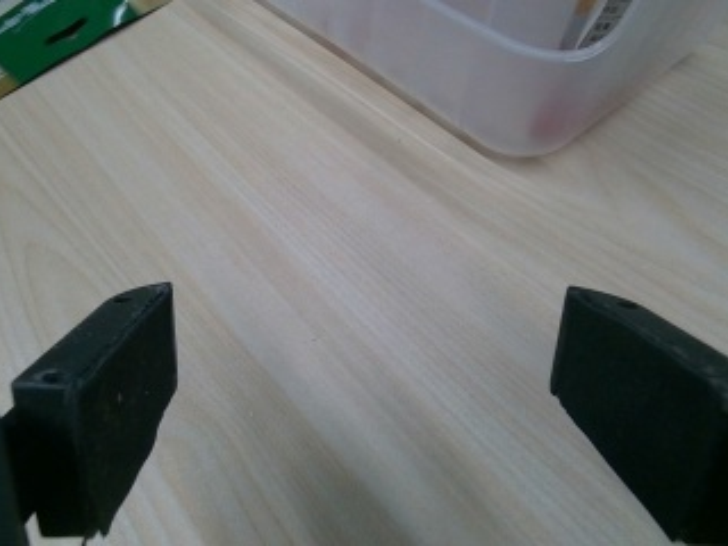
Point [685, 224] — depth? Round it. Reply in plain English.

The distance from the camera to point [685, 224] is 0.18 meters.

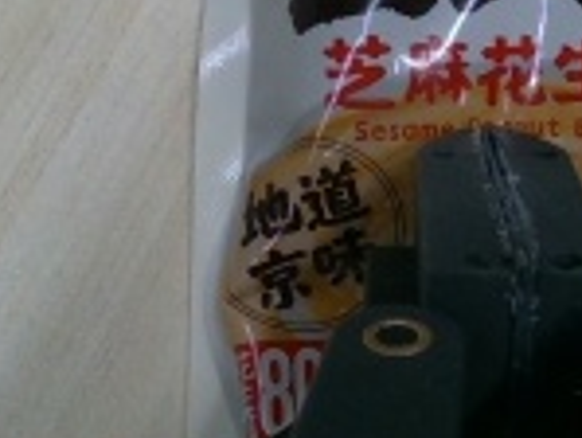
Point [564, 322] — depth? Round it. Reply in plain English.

The distance from the camera to point [564, 322] is 0.07 meters.

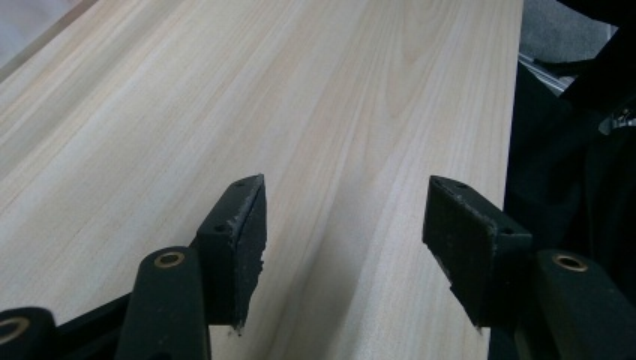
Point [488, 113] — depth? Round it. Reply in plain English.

The distance from the camera to point [488, 113] is 0.19 meters.

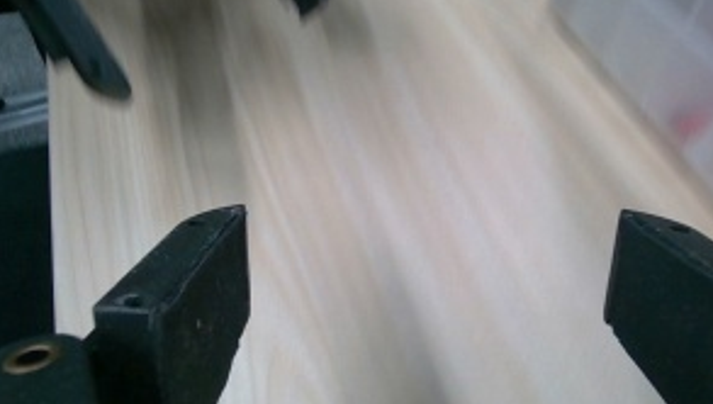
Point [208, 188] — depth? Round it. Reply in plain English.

The distance from the camera to point [208, 188] is 0.21 meters.

